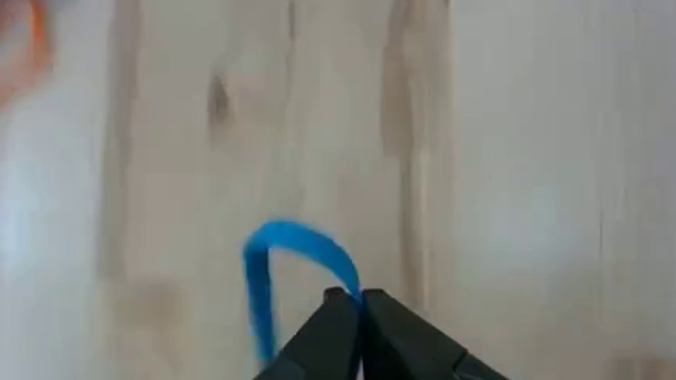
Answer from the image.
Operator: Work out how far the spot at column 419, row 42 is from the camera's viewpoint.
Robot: 7.1 in
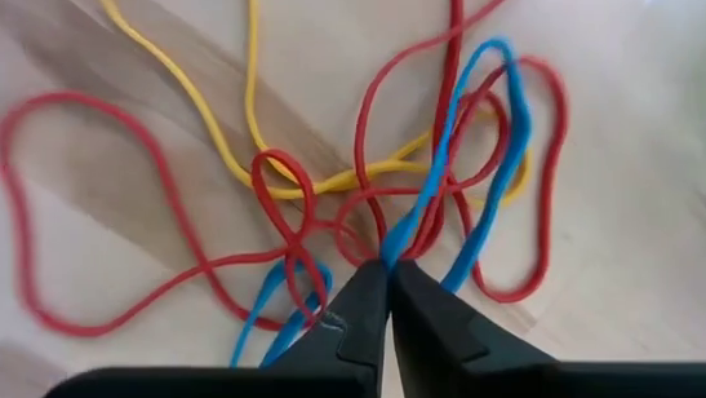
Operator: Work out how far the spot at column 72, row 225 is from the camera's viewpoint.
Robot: 4.5 in
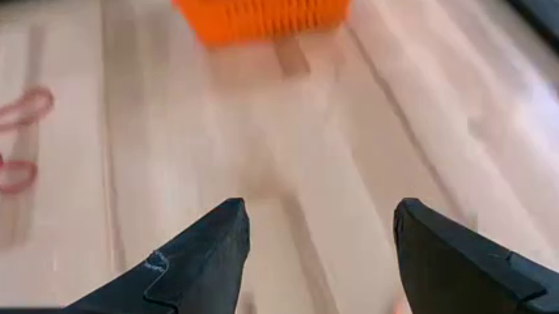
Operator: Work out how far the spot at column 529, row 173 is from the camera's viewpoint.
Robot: 10.8 in
